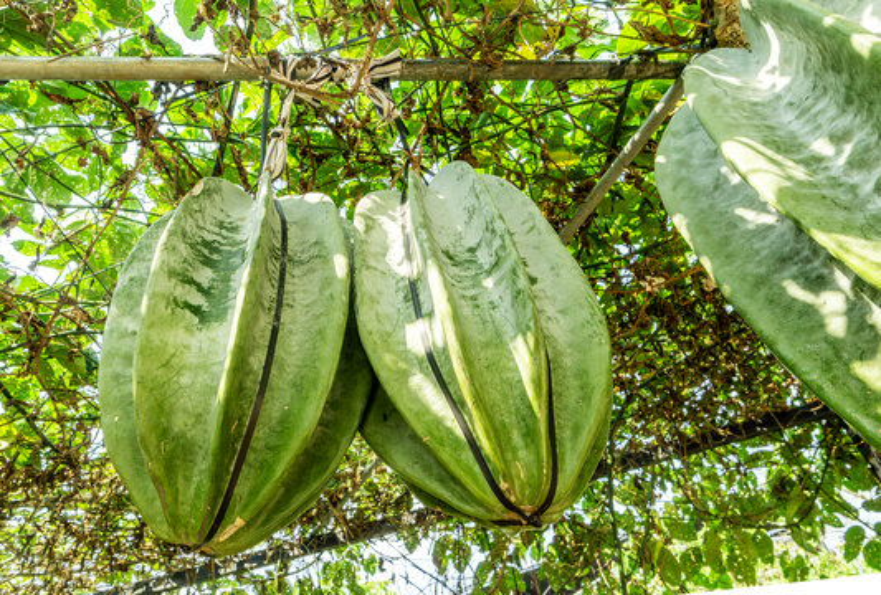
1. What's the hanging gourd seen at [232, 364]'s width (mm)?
about 212 millimetres
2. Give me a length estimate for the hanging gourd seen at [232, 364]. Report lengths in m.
about 0.300 metres
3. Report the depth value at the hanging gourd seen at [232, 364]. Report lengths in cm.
about 66.0 centimetres
